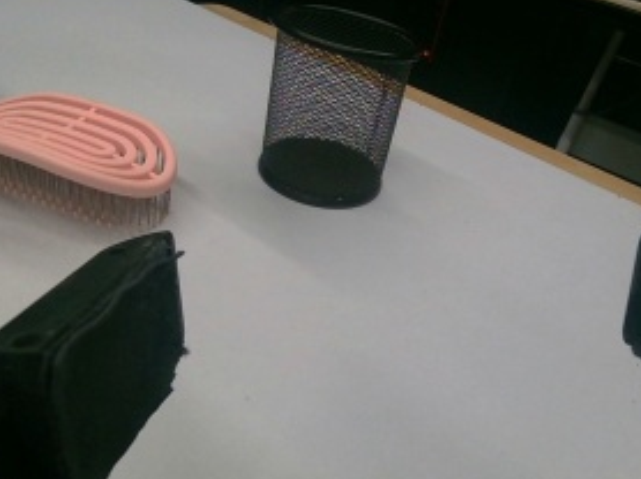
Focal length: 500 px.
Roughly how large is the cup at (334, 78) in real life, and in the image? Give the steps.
True size ≈ 12.5 cm
Edges: (300, 199), (353, 13)
Apparent size = √((353 − 300)² + (199 − 13)²) = 193 px
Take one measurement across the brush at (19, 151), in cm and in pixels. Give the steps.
True size ≈ 5.6 cm
Edges: (7, 194), (36, 95)
Apparent size = √((36 − 7)² + (194 − 95)²) = 103 px
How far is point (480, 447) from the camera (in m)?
0.196
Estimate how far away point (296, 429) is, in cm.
18.5
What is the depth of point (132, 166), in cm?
24.5
